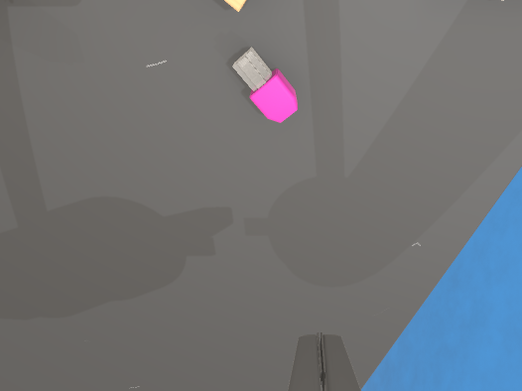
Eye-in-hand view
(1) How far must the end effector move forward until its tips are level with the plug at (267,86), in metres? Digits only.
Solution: 0.100
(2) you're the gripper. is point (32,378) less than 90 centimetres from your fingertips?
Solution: yes
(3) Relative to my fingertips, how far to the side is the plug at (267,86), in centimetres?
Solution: left: 2.0
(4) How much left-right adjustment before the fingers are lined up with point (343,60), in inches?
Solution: right: 0.7
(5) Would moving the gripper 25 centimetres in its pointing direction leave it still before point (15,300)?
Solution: no
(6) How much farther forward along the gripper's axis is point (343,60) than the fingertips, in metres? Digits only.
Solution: 0.113
